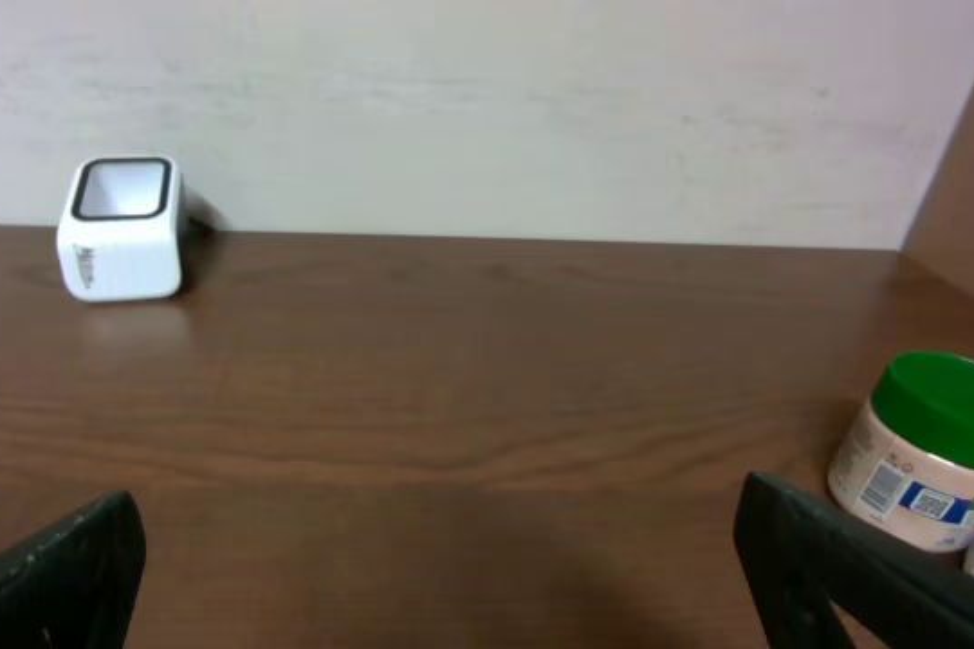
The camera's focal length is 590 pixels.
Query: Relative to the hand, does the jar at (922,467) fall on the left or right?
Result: right
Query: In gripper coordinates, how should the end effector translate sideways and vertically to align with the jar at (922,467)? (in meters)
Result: right 0.228 m, then down 0.102 m
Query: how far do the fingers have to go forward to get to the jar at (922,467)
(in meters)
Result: 0.147 m
